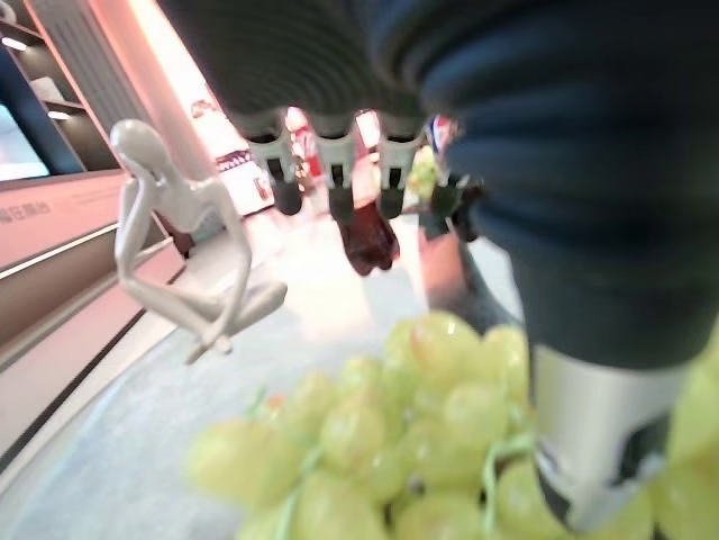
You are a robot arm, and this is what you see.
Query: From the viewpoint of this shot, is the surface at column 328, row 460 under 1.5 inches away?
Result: No.
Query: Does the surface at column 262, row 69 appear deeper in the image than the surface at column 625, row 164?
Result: Yes.
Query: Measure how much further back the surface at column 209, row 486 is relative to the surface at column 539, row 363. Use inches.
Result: 1.2
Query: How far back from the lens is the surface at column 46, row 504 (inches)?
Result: 8.5
